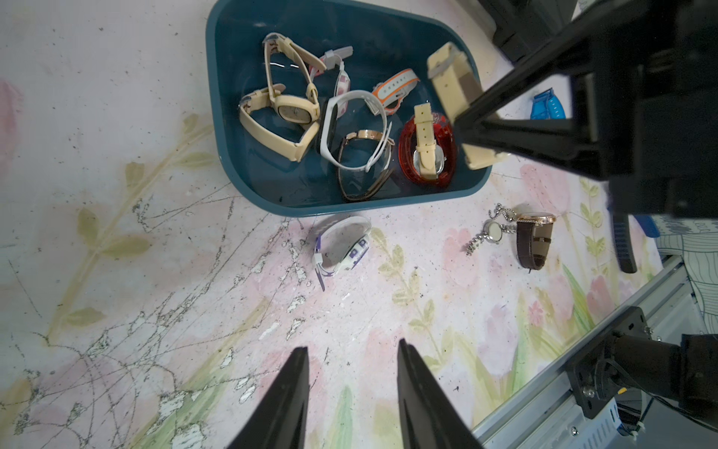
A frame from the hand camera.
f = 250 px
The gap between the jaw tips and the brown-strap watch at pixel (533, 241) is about 348mm.
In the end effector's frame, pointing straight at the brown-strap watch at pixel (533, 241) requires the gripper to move down.
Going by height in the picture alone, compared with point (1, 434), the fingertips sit higher.
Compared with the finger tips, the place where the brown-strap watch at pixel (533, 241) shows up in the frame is higher.
